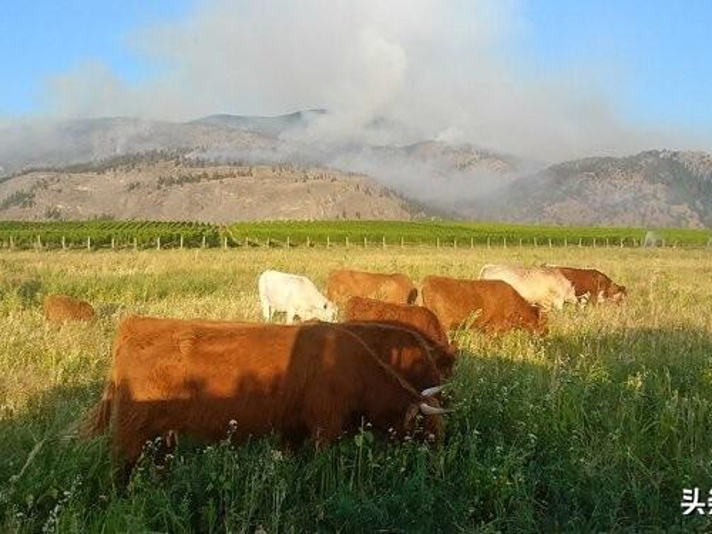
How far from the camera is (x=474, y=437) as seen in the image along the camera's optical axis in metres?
5.55

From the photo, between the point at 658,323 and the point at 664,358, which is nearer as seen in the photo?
the point at 664,358

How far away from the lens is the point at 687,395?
675 cm

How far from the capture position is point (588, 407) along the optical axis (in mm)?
6462

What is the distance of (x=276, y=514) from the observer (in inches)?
174

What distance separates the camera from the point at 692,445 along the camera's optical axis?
554cm

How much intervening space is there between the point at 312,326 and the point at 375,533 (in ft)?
6.81

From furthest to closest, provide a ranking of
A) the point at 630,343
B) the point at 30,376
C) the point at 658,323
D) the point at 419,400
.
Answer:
1. the point at 658,323
2. the point at 630,343
3. the point at 30,376
4. the point at 419,400

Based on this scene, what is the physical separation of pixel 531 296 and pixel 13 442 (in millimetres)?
13825

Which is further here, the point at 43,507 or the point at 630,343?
the point at 630,343

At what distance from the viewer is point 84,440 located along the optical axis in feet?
18.4

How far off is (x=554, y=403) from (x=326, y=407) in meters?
2.25

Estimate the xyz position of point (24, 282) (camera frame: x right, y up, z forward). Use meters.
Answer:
(-8.93, -0.43, 19.13)

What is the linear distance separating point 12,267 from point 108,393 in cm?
2188

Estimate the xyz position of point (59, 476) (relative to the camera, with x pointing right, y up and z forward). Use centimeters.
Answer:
(-212, -150, 505)

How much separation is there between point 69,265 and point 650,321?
856 inches

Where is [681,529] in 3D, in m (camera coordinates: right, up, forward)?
(2.14, -1.72, 4.40)

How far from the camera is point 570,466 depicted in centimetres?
528

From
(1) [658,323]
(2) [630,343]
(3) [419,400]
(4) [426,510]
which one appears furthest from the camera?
(1) [658,323]

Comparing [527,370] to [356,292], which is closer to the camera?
[527,370]

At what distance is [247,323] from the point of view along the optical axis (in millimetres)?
6228

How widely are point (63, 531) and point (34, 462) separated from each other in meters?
1.13

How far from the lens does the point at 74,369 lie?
8398 millimetres
